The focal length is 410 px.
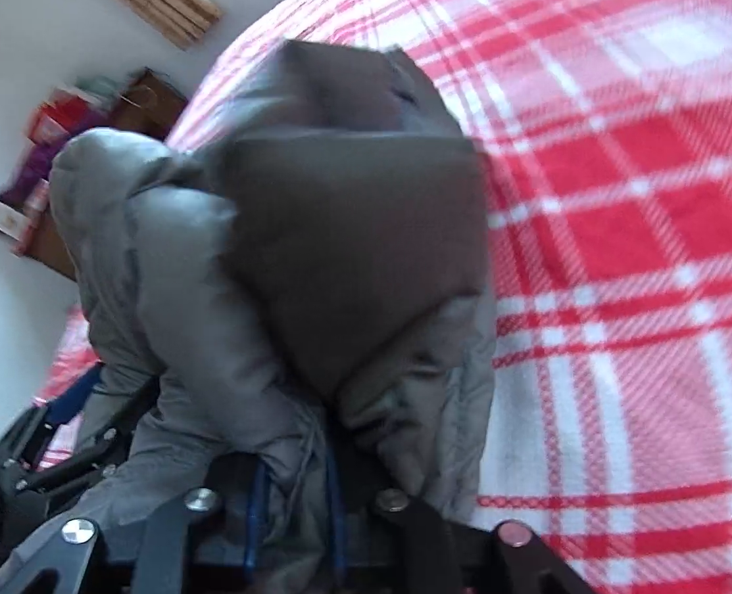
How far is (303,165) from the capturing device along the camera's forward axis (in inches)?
3.49

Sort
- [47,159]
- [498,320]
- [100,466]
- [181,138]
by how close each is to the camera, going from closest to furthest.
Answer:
[498,320] → [100,466] → [181,138] → [47,159]

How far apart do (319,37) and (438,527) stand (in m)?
0.480

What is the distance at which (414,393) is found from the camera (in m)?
0.097

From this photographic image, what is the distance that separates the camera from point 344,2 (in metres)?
0.434

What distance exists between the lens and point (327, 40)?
0.372 metres

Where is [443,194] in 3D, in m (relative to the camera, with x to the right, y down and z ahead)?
(0.021, -0.026, 0.101)

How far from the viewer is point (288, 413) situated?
9.8 cm

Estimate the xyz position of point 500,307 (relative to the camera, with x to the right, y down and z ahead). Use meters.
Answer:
(0.043, 0.003, 0.125)

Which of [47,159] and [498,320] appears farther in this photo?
[47,159]

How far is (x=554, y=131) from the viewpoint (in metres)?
0.142

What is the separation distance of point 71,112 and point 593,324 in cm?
241.7

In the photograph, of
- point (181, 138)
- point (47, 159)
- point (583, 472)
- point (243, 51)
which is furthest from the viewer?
point (47, 159)

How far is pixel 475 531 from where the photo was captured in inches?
2.90

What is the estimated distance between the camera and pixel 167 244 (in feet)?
0.319

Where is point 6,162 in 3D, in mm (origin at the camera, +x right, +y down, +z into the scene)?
(-1829, -768, 1407)

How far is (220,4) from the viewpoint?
156.0 cm

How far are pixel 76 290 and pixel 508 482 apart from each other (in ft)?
7.179

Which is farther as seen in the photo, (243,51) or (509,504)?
(243,51)

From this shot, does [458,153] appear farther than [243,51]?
No

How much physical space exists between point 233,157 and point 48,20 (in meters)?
2.729

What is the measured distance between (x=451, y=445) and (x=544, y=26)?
22.0 cm

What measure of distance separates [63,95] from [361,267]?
96.33 inches
